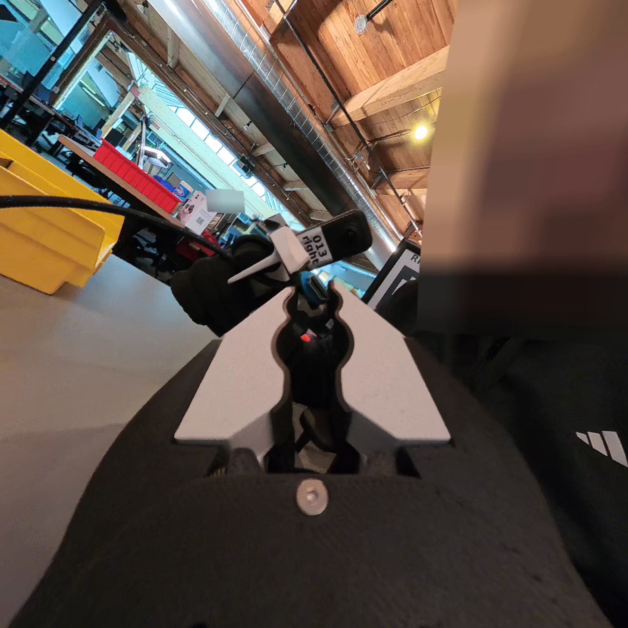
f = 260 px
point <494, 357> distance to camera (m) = 0.29
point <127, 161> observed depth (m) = 1.34
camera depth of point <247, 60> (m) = 3.31
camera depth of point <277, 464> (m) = 0.32
